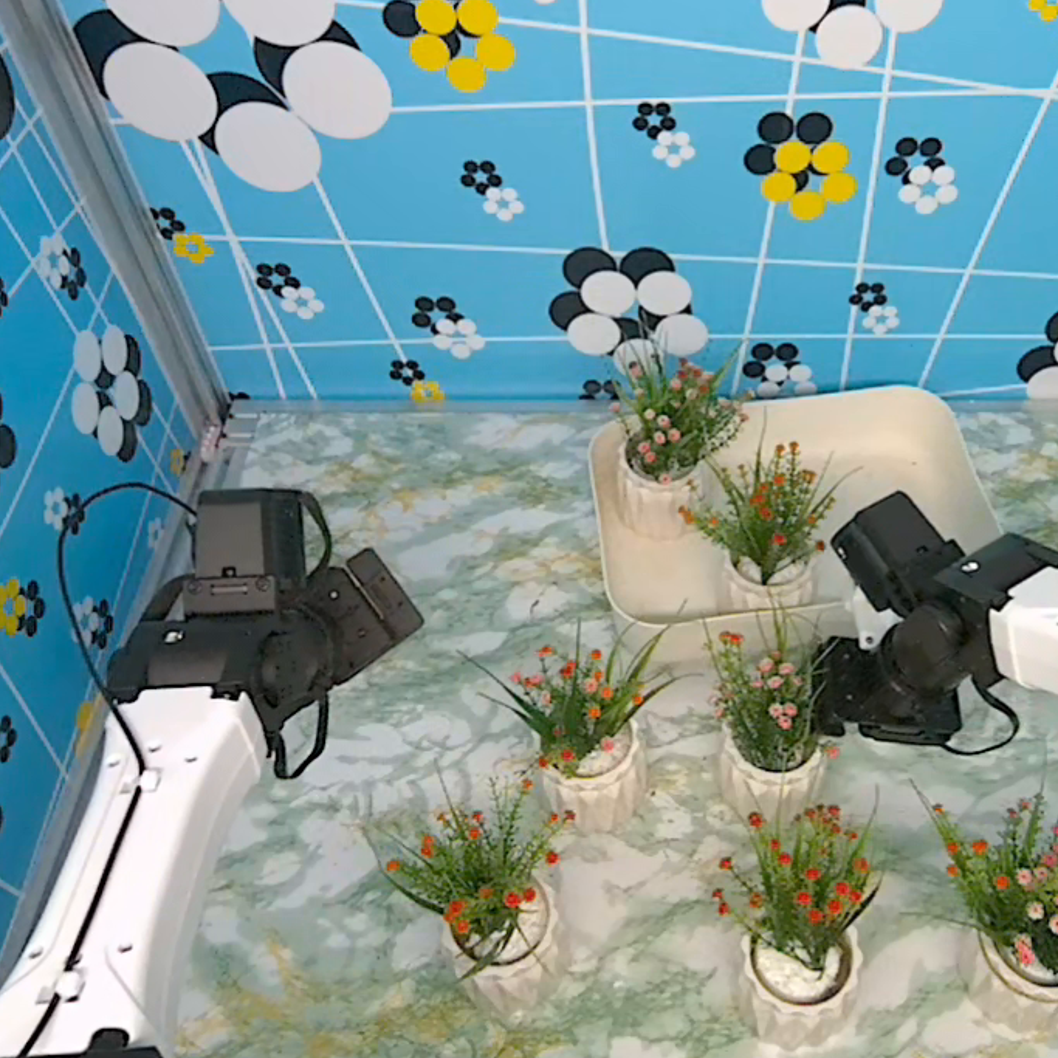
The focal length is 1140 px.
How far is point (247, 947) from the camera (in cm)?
87.0
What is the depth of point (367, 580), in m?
0.769
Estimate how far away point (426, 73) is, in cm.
97.2
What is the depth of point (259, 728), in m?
0.570
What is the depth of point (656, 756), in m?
0.974
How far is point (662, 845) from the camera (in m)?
0.923
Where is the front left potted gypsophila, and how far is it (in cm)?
(491, 874), 78.7 cm
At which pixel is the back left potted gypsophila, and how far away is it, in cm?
(673, 417), 102.1 cm
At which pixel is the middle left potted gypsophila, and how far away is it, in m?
(583, 707), 0.851 m
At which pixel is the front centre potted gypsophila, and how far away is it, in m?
(795, 896), 0.737 m
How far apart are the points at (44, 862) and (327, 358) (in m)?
0.554
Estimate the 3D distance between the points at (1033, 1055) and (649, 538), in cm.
54.2
